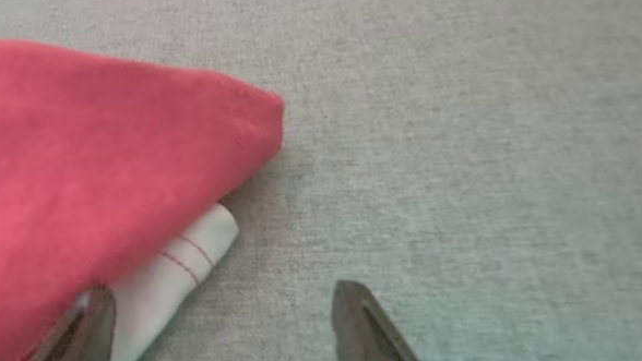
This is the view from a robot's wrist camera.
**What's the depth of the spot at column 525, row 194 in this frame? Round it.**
The depth is 5 inches.

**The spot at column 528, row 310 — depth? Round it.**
Around 5 inches.

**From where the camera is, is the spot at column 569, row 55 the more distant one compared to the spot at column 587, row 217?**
Yes.

